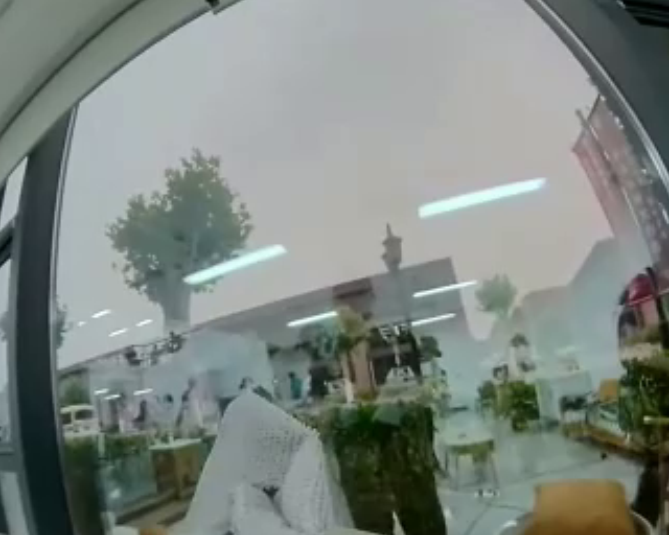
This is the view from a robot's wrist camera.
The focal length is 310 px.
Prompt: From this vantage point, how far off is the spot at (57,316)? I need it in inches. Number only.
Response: 30.0

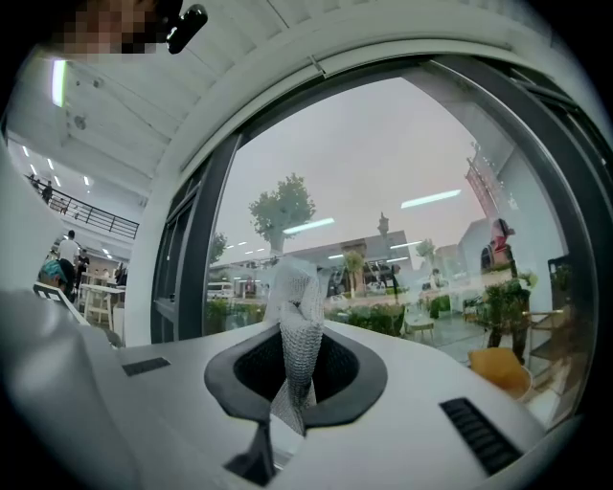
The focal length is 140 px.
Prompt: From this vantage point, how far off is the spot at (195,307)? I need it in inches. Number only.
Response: 22.0

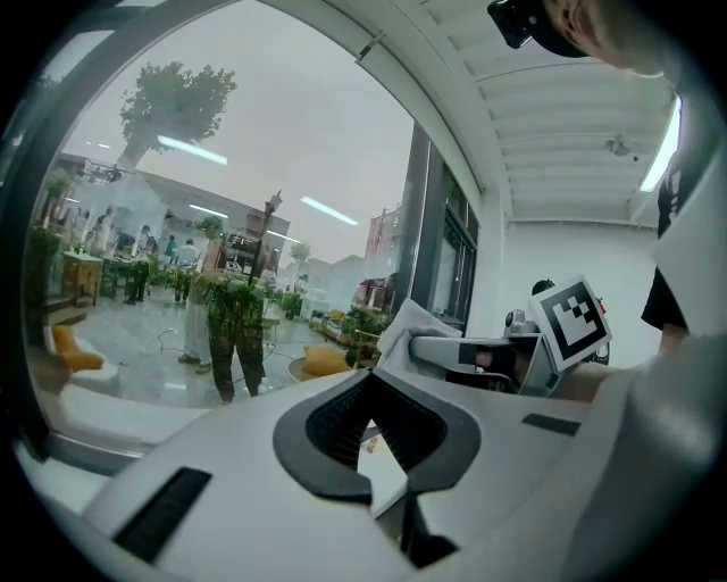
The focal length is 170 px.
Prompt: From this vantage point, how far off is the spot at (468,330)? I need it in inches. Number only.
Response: 57.6

